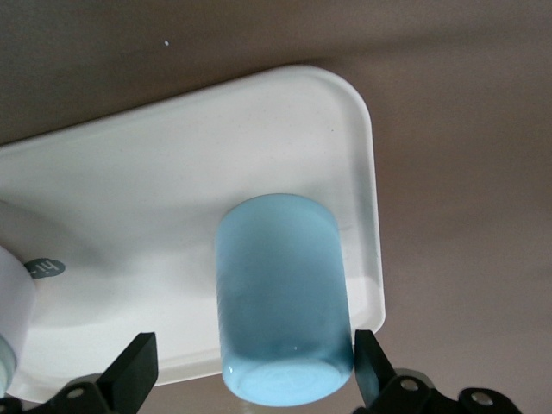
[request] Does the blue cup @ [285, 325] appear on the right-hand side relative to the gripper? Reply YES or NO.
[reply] YES
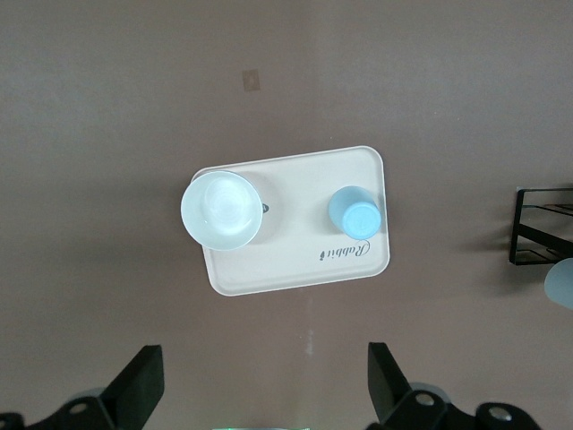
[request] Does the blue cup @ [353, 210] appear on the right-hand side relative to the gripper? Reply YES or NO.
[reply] YES
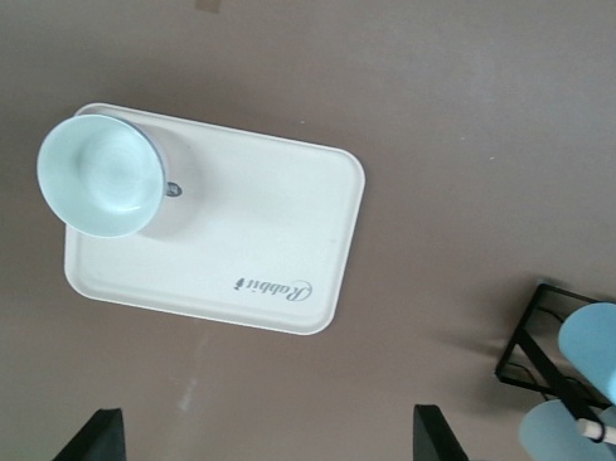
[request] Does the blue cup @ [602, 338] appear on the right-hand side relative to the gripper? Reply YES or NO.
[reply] YES
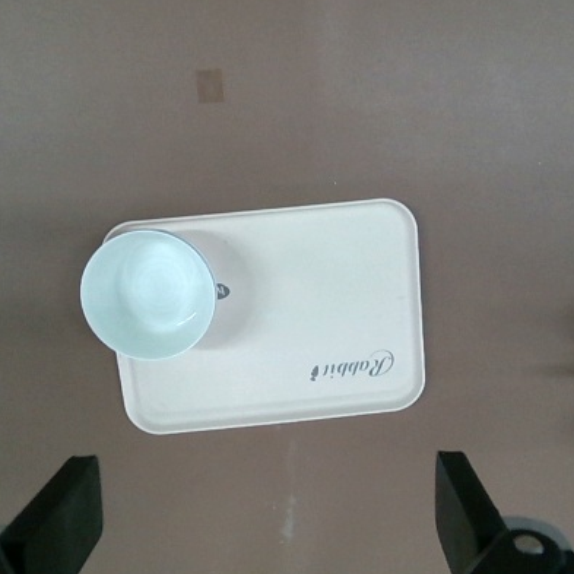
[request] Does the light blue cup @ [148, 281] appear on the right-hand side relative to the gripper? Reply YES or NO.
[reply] NO
